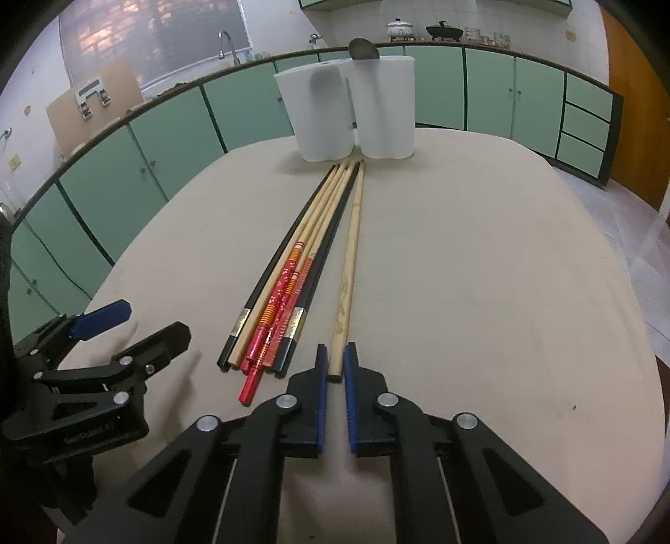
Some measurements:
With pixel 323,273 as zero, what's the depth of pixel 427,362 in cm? -5.1 centimeters.
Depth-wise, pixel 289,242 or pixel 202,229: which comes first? Pixel 289,242.
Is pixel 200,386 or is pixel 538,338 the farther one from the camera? Pixel 200,386.
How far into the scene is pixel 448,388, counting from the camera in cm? 10.5 centimeters.
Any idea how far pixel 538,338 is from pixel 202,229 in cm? 29.9 centimeters.
